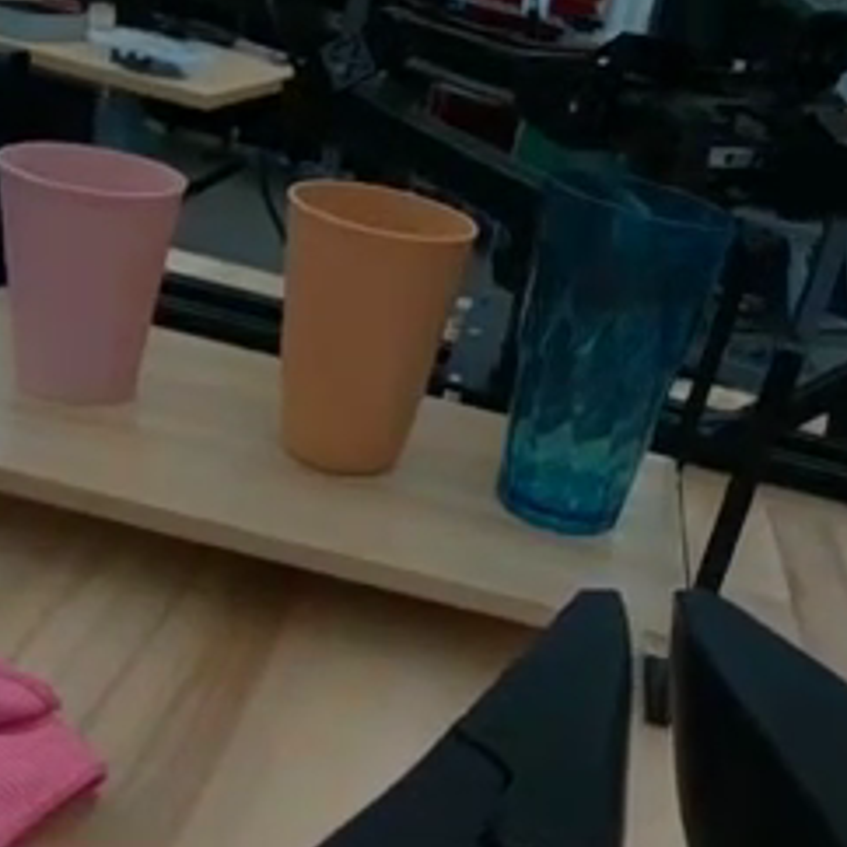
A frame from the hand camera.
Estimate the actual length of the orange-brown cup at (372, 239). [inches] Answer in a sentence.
My estimate is 5 inches.
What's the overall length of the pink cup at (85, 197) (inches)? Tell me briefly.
close to 5 inches
